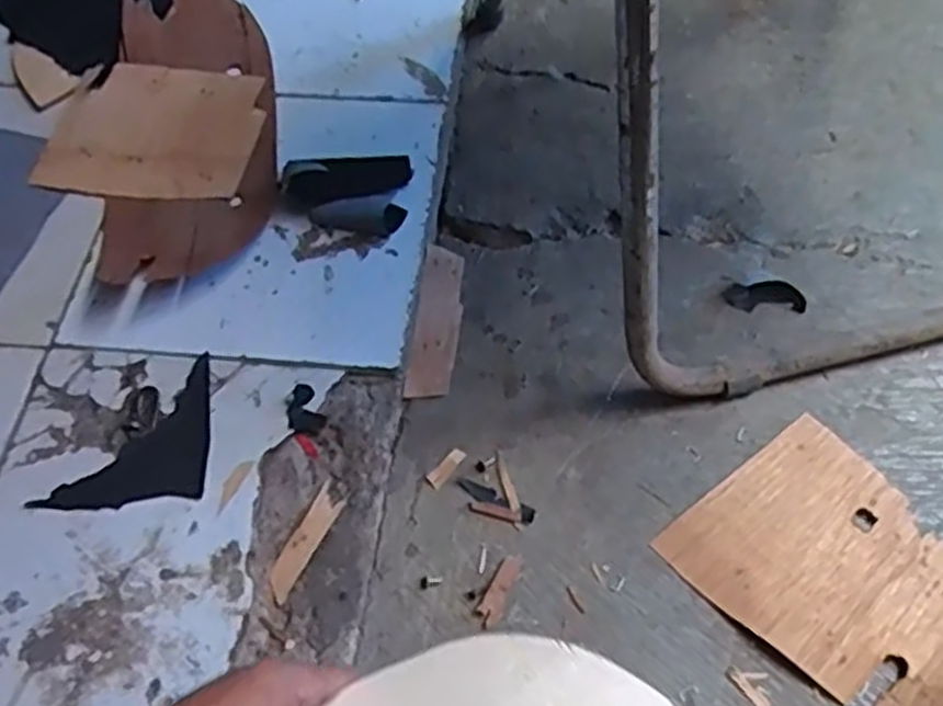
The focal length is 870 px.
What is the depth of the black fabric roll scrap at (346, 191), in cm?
76.3
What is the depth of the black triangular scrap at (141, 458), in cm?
66.9
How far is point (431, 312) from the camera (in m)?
0.715
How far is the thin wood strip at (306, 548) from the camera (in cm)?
62.8
